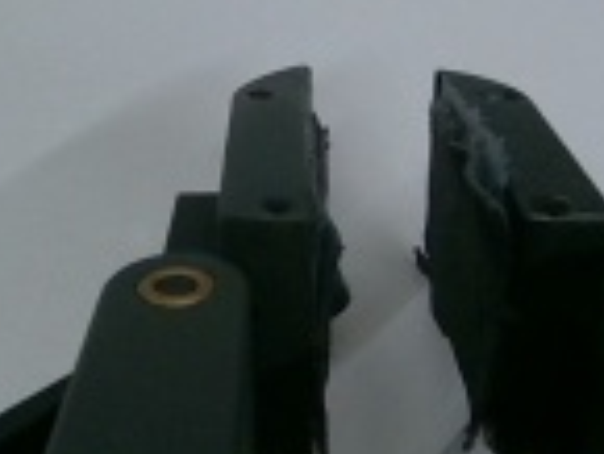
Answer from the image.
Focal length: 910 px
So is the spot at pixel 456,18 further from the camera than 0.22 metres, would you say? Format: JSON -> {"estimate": false}
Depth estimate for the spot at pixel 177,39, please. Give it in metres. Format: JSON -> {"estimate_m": 0.106}
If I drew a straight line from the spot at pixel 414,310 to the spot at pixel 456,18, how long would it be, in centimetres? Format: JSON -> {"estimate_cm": 5.0}
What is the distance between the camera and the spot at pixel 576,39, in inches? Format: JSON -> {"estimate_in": 5.1}
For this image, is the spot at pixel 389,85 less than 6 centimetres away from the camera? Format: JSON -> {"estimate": false}
